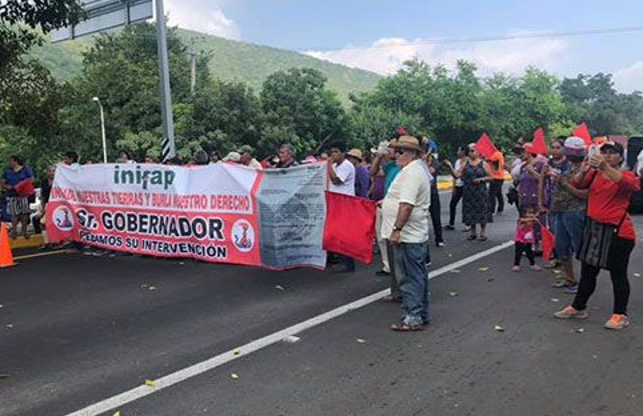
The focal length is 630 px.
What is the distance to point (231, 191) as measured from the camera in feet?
29.3

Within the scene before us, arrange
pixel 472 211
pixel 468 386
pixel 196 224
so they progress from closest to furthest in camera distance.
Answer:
pixel 468 386 → pixel 196 224 → pixel 472 211

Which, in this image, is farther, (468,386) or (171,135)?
(171,135)

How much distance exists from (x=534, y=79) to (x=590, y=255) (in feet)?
178

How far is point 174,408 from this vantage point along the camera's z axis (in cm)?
423

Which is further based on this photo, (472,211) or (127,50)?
(127,50)

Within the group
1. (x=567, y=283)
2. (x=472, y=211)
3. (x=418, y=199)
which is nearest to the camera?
(x=418, y=199)

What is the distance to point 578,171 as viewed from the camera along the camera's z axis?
6.54 m

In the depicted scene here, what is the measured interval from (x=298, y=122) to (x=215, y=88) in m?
5.68

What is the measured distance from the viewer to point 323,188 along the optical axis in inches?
323

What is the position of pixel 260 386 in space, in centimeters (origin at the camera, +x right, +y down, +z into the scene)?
(-44, 129, 460)

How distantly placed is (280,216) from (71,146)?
38222 mm

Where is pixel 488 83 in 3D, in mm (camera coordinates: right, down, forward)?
(14542, -10857, 55533)

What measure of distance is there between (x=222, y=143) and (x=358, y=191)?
94.8ft

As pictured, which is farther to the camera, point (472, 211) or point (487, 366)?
point (472, 211)

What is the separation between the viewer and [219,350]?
213 inches

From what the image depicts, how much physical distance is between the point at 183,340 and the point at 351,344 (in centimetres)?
153

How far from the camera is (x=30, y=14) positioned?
10957 mm

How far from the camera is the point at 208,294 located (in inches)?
297

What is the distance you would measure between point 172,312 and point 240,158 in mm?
4684

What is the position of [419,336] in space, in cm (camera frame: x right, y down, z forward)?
(88, 115, 574)

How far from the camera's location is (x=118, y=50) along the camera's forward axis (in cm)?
5648

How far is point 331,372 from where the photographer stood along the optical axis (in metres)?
4.84
